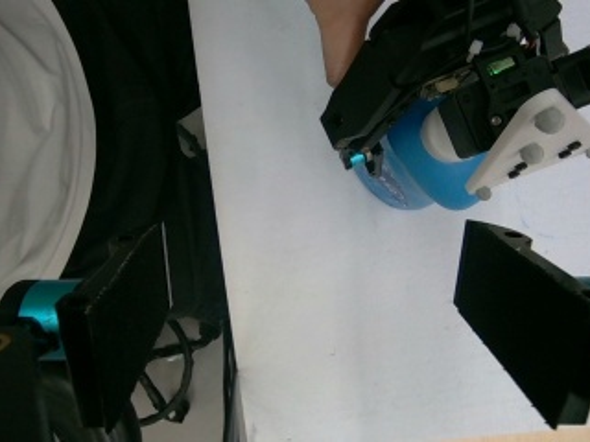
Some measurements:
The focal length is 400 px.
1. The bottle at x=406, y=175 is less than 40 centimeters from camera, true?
yep
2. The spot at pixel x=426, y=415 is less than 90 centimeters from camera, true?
yep
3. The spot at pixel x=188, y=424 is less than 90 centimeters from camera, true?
nope
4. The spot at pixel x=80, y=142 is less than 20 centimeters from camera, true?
nope
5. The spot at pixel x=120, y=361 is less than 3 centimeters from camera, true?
nope
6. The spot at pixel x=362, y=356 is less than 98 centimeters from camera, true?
yep
